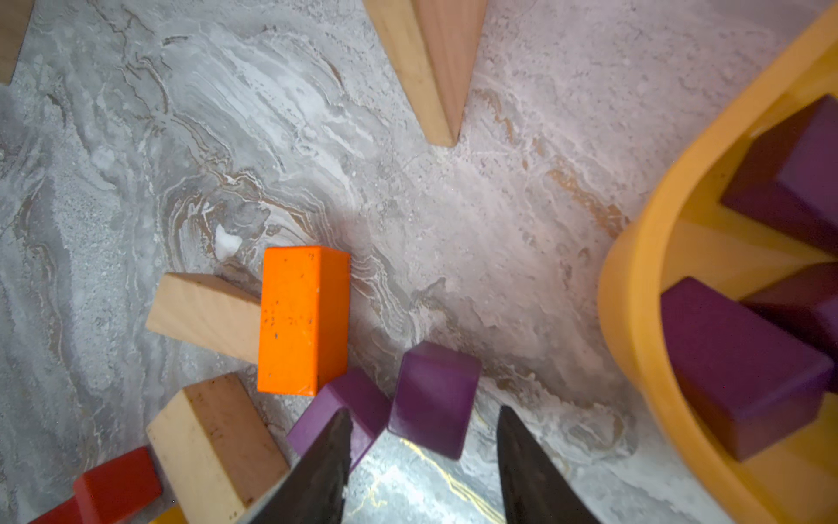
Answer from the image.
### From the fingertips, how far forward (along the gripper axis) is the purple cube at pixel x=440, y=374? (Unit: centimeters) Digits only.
1.9

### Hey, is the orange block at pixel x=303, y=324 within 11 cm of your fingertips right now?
Yes

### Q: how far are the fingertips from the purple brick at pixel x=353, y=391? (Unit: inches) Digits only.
1.7

